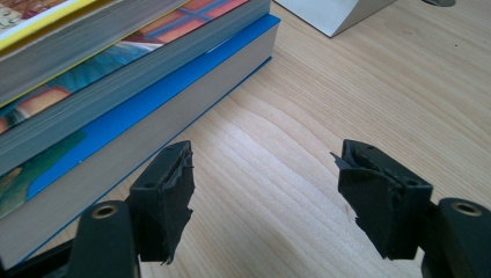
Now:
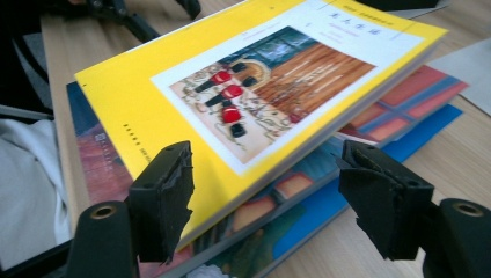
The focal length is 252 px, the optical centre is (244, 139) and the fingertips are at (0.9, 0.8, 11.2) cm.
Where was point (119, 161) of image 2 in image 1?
out of view
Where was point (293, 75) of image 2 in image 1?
out of view
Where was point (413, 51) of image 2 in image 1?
out of view
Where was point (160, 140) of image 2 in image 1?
out of view
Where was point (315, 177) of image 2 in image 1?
[74, 88]
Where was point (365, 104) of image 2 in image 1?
[155, 8]
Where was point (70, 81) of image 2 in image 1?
out of view
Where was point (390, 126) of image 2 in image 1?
[183, 28]
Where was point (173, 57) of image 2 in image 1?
out of view
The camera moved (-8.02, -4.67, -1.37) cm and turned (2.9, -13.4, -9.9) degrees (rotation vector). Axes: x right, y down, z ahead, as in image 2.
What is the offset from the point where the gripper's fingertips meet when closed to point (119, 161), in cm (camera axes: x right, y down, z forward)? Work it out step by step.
Match in image 1: out of view, so can't triangulate
Depth ≈ 14.8 cm
Right of the camera = (x − centre x) × depth ÷ focal length = (119 − 244) × 14.8 ÷ 252 = -7.3 cm
Down from the camera = (y − centre y) × depth ÷ focal length = (161 − 139) × 14.8 ÷ 252 = 1.3 cm
From the fingertips = (right, down, depth) − fingertips = (-7.3, 1.3, 14.8) − (0.9, 0.8, 11.2) = (-8.2, 0.5, 3.6) cm
Between the fingers? no
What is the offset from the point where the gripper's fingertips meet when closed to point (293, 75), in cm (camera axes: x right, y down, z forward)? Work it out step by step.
Match in image 1: out of view, so can't triangulate
Depth ≈ 16.2 cm
Right of the camera = (x − centre x) × depth ÷ focal length = (293 − 244) × 16.2 ÷ 252 = 3.1 cm
Down from the camera = (y − centre y) × depth ÷ focal length = (75 − 139) × 16.2 ÷ 252 = -4.1 cm
From the fingertips = (right, down, depth) − fingertips = (3.1, -4.1, 16.2) − (0.9, 0.8, 11.2) = (2.2, -4.9, 5.0) cm
Between the fingers? no
